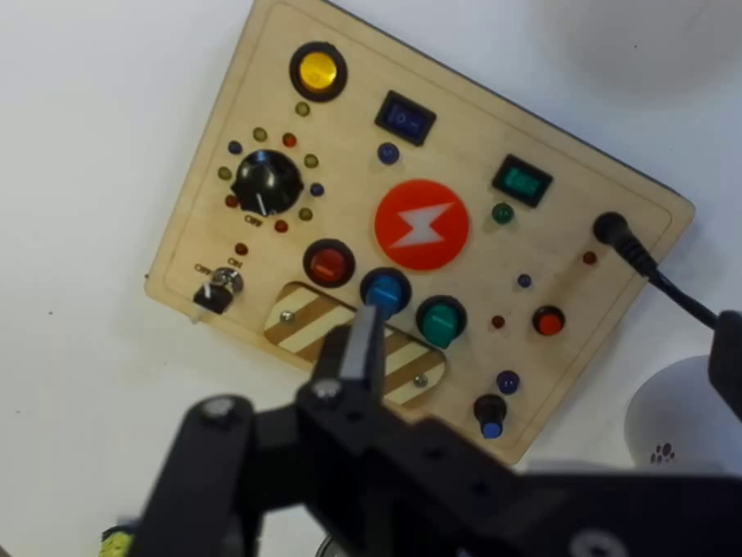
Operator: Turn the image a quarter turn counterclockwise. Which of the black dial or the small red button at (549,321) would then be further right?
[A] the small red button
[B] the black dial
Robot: A
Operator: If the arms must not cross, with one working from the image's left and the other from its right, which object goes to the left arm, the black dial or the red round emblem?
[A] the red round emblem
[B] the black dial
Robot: B
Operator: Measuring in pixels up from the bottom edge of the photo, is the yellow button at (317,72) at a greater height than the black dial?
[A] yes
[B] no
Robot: A
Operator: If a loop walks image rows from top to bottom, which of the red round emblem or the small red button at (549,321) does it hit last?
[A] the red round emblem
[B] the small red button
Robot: B
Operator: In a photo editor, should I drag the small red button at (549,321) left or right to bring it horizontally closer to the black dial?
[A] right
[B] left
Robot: B
